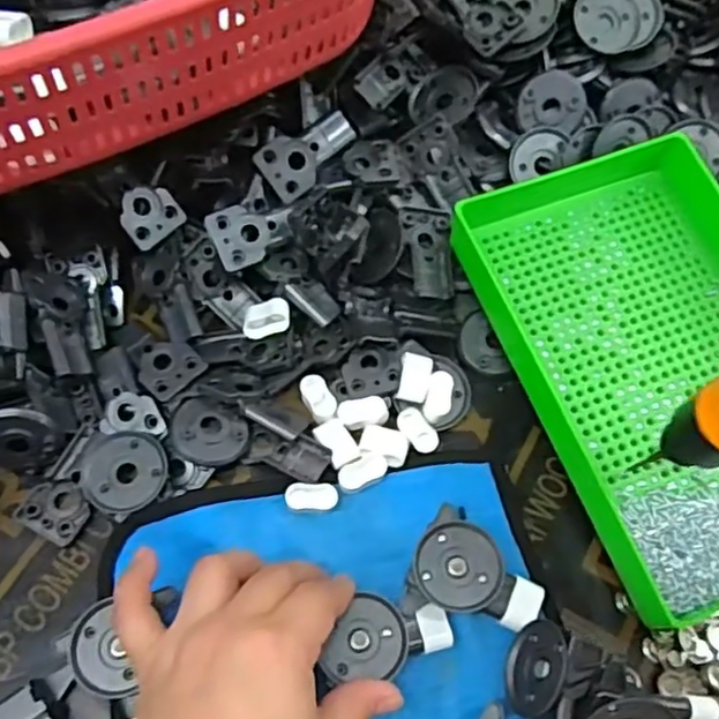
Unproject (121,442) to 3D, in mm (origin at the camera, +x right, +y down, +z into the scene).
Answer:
(-123, 44, 378)

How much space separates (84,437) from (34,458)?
0.03m

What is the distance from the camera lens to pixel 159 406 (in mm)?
389

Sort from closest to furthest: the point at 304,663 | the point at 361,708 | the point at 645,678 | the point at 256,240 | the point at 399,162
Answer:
the point at 304,663, the point at 361,708, the point at 645,678, the point at 256,240, the point at 399,162

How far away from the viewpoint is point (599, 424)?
39.2 centimetres

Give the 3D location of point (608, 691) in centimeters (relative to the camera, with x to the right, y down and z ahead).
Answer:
(10.8, 14.5, 30.9)

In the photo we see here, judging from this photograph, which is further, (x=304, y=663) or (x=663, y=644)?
(x=663, y=644)

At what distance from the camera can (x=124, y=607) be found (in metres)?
0.29

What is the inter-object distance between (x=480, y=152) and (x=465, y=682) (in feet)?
1.02

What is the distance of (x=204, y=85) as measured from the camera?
1.173 ft

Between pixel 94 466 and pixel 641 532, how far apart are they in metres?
0.28

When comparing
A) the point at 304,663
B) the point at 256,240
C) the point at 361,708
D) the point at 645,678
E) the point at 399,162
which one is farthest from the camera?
the point at 399,162

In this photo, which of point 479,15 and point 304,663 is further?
point 479,15

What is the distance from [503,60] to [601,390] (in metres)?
0.21

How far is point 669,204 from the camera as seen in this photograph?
1.482 feet

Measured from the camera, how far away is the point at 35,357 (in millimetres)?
386

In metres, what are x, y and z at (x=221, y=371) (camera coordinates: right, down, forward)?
(-0.075, 0.008, 0.400)

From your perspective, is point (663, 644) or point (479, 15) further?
point (479, 15)

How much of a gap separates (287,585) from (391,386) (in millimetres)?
135

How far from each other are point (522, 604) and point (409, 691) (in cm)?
6.9

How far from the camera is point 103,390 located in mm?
400

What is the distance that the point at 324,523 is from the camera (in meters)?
0.37

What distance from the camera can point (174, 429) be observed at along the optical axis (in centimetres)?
38.2
